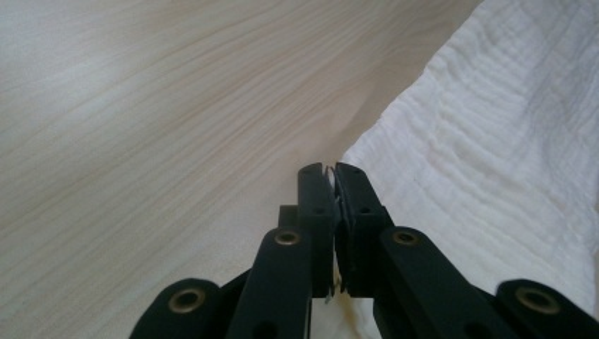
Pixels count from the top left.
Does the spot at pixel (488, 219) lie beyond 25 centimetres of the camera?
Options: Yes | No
No

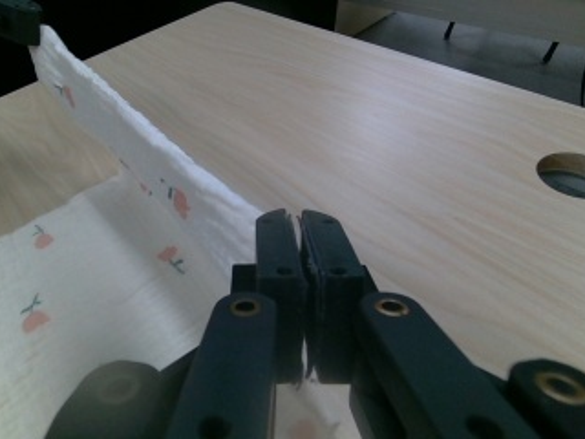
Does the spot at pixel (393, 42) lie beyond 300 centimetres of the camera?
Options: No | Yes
No

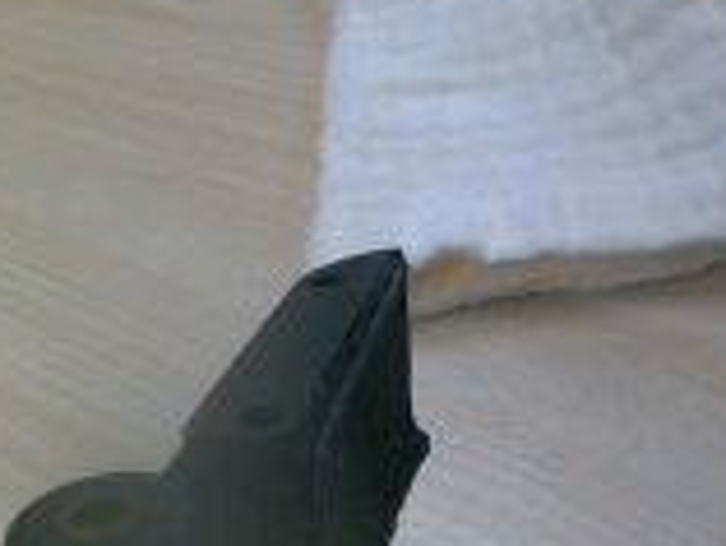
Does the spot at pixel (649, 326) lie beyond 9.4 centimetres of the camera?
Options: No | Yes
Yes

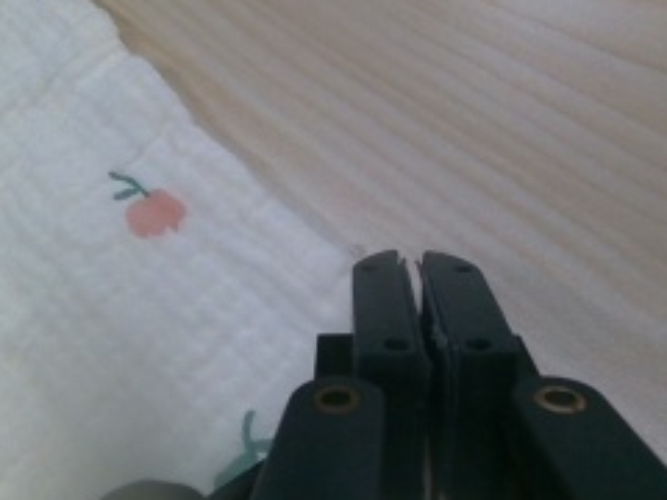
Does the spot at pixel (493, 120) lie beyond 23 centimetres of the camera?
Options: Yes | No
No

